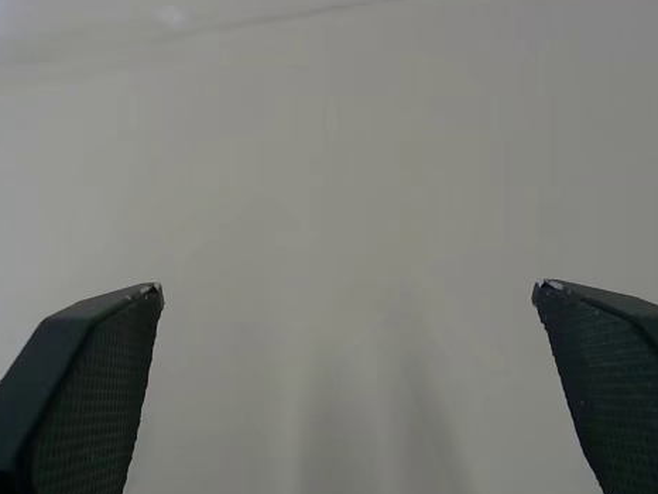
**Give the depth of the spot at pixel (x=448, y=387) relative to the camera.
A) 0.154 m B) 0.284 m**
A

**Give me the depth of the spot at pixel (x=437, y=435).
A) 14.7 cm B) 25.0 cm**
A

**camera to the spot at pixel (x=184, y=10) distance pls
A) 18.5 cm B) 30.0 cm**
B

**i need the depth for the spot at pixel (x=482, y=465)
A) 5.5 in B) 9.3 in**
A

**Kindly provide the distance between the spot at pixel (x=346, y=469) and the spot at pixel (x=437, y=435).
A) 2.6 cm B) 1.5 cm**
A

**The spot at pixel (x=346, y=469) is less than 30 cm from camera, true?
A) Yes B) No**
A

